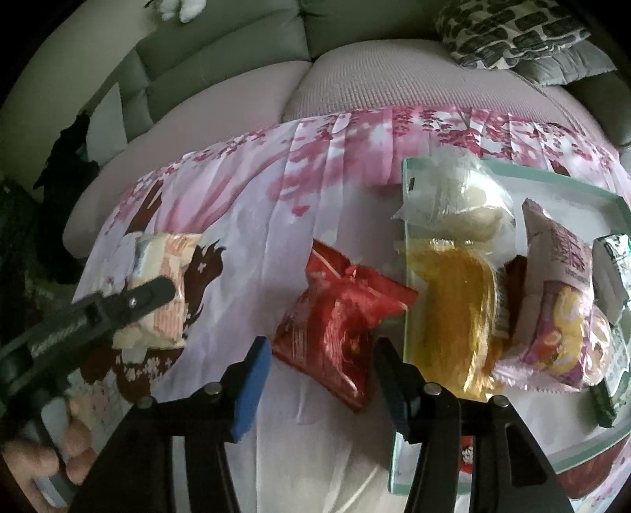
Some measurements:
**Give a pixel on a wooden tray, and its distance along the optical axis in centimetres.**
No wooden tray in view, so I can't say.

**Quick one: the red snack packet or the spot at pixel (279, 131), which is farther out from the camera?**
Seen from the camera, of the spot at pixel (279, 131) and the red snack packet the further one is the spot at pixel (279, 131).

